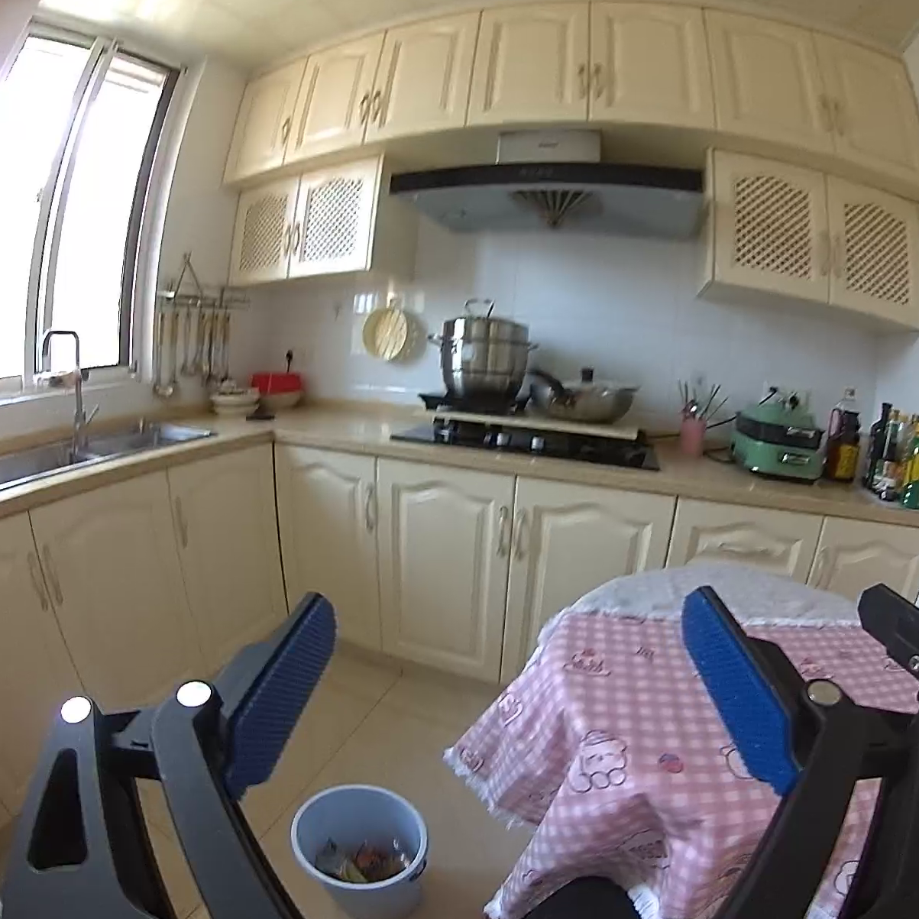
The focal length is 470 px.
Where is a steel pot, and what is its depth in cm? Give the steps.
Position in the image: (585, 399)
Edge pixels: (530, 389), (632, 399)
Size in pixels = sqrt((632 - 530)^2 + (399 - 389)^2) = 102 px
Actual size ≈ 30.3 cm
Depth = focal length * actual size / size in pixels = 470 * 30.3 / 102 = 139.6 cm
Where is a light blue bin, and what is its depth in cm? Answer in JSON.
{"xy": [351, 817], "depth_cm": 71.9}
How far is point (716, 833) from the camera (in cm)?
27.8
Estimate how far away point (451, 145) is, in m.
1.298
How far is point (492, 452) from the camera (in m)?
1.233
